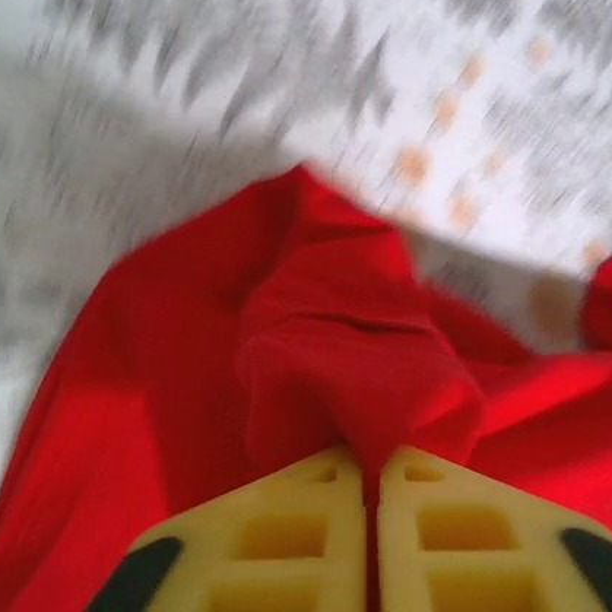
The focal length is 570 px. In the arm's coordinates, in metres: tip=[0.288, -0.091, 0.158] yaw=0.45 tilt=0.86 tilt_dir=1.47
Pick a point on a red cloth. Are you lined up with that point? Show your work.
Red cloth: pixel (152, 422)
Where the gripper would land, going straight down: (177, 439)
Error right in the image: about -0.008 m
Error up in the image: about 0.006 m
Image right, in the arm's axes = (cos(yaw), sin(yaw)) = (cos(0.45), sin(0.45)) = (0.900, 0.435)
Image up, in the arm's axes = (-sin(yaw), cos(yaw)) = (-0.435, 0.900)
Move = error right * image right + error up * image up = -0.008 * (0.900, 0.435) + 0.006 * (-0.435, 0.900) = (-0.010, 0.002) m
New position = tip + move = (0.288, -0.091) + (-0.010, 0.002) = (0.278, -0.089) m
Length of the move = sqrt((-0.010)^2 + 0.002^2) = 0.010 m
Lined up (within 0.02 m)? 0.010 < 0.02, so yes
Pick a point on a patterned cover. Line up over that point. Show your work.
Patterned cover: pixel (519, 82)
Where the gripper would land, going straight down: (177, 439)
Error right in the image: about 0.189 m
Error up in the image: about 0.198 m
Image right, in the arm's axes = (cos(yaw), sin(yaw)) = (cos(0.45), sin(0.45)) = (0.900, 0.435)
Image up, in the arm's axes = (-sin(yaw), cos(yaw)) = (-0.435, 0.900)
Move = error right * image right + error up * image up = 0.189 * (0.900, 0.435) + 0.198 * (-0.435, 0.900) = (0.084, 0.260) m
New position = tip + move = (0.288, -0.091) + (0.084, 0.260) = (0.372, 0.169) m
Length of the move = sqrt(0.084^2 + 0.260^2) = 0.273 m
Lined up to begin with (within 0.02 m)? 0.273 >= 0.02, so no
